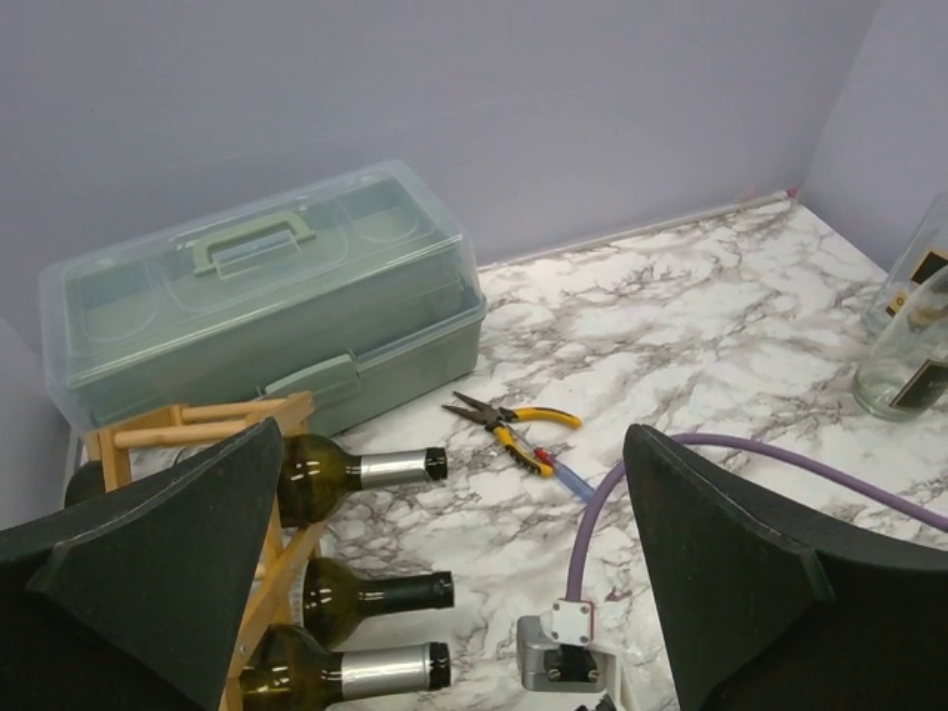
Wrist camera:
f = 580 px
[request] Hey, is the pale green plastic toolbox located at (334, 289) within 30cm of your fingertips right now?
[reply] no
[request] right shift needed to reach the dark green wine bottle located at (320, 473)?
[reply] no
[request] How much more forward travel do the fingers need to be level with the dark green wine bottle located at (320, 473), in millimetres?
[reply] approximately 145mm
